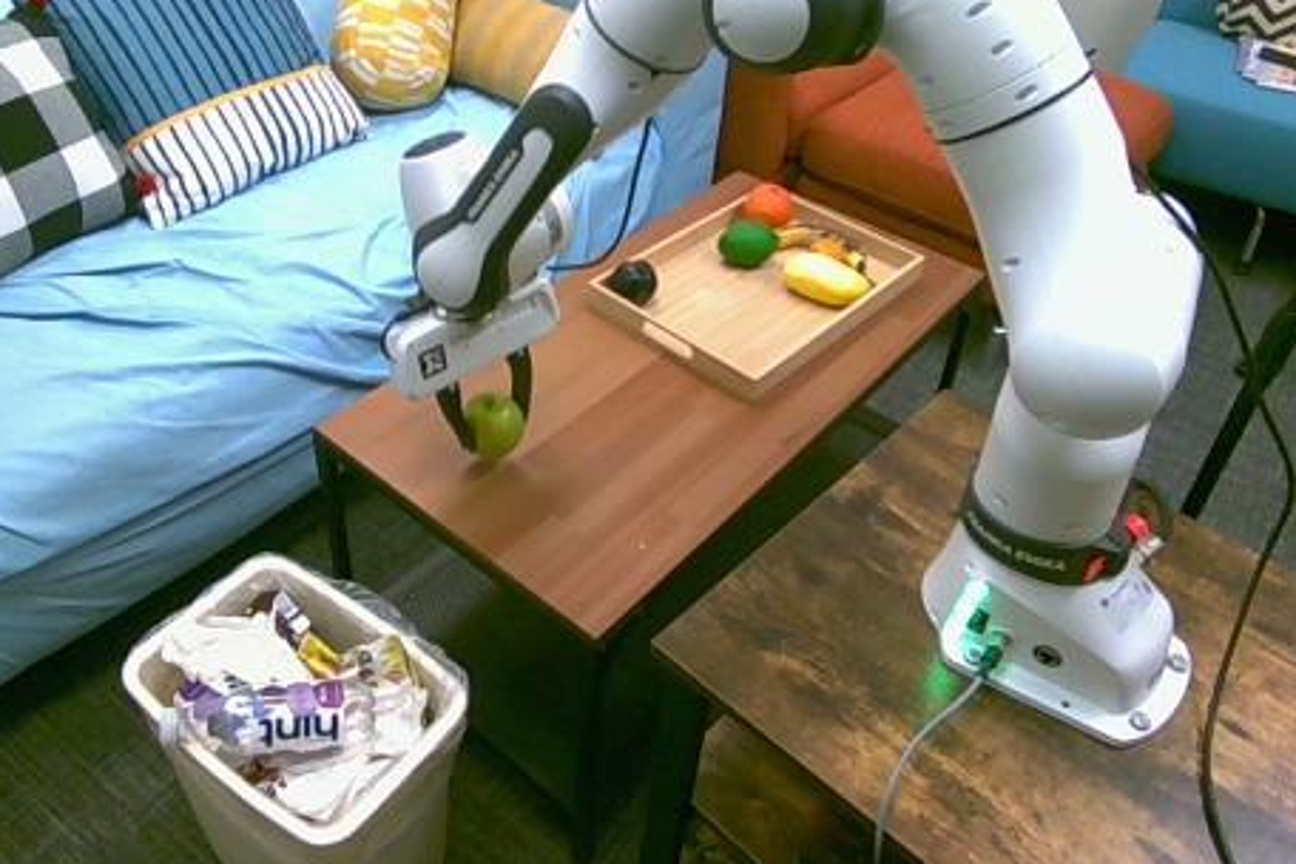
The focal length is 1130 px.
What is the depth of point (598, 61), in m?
0.914
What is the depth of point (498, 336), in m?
1.221
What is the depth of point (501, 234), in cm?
98.5
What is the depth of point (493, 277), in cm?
100.9
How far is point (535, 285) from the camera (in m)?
1.220
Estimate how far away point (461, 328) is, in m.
1.193
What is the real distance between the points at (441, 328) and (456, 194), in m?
0.149
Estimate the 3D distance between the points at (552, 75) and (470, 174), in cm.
19.6
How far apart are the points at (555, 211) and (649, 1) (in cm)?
26.2
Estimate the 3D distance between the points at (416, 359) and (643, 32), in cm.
44.0
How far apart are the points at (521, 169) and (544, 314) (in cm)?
32.2
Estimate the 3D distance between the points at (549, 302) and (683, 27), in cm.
43.4
